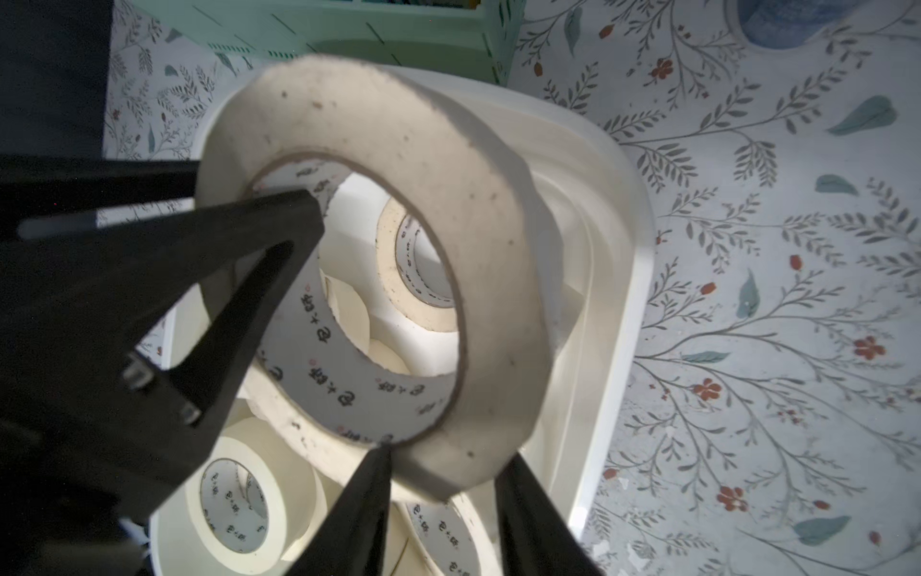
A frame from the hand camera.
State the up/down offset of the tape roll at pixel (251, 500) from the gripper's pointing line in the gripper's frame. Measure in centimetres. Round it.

23 cm down

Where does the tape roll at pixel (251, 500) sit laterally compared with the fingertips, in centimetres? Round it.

19 cm left

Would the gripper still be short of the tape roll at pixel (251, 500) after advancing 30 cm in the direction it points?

no

